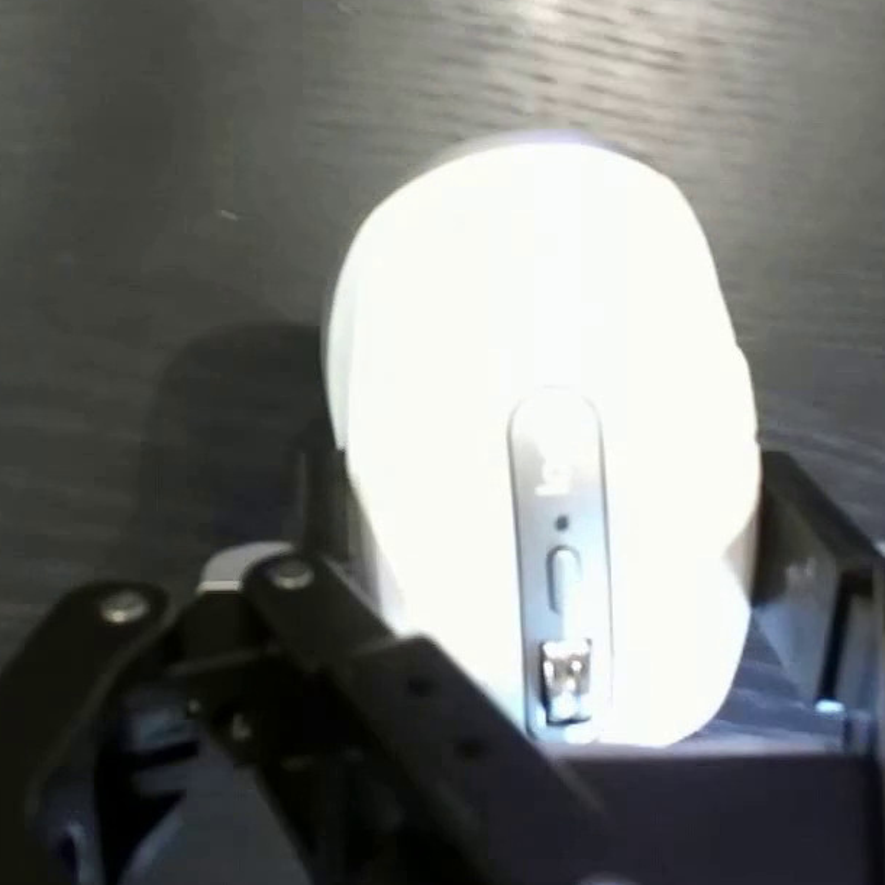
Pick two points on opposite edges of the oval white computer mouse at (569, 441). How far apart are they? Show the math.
Physical size ≈ 6.0 cm
Edges: (344, 459), (756, 427)
Apparent size = √((756 - 344)² + (459 - 427)²) = 413 px
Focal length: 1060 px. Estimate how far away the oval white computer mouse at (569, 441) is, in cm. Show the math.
Depth = focal length × physical size / apparent size = 1060 × 6.0 / 413 = 15.4 cm
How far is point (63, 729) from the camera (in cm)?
9.5
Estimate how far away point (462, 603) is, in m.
0.154
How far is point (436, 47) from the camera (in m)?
0.240
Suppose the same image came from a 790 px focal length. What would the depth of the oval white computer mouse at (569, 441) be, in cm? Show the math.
Depth = focal length × physical size / apparent size = 790 × 6.0 / 413 = 11.5 cm
